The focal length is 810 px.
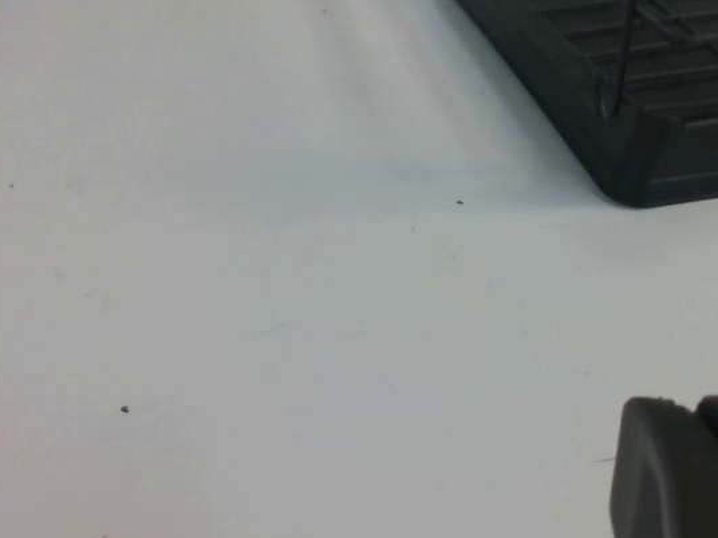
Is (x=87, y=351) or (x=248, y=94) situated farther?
(x=248, y=94)

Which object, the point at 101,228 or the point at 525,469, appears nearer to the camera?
the point at 525,469

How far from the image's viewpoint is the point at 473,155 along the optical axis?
41.2cm

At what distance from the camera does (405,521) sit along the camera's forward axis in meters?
0.253

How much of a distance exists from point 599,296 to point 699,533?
0.266 metres

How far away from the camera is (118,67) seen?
49.4cm

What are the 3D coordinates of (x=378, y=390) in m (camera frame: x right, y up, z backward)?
(0.007, -0.044, -0.296)

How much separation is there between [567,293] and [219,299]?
0.144m

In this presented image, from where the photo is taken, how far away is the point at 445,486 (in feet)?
0.862

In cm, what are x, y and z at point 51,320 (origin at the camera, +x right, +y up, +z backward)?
(-12.4, -2.1, -33.2)

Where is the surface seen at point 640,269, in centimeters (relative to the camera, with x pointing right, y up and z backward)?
(11.8, 0.0, -34.0)

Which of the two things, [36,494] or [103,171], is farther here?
[103,171]

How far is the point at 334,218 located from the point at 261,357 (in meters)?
0.091

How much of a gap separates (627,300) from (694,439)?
0.792 feet

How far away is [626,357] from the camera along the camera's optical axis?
0.993ft

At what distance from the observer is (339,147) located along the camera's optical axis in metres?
0.423

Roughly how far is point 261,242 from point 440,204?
0.086 m

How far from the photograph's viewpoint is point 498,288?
33.5 cm

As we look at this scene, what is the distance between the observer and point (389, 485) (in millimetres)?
264

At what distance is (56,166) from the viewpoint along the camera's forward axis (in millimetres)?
416

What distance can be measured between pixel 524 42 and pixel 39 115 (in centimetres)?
27.1
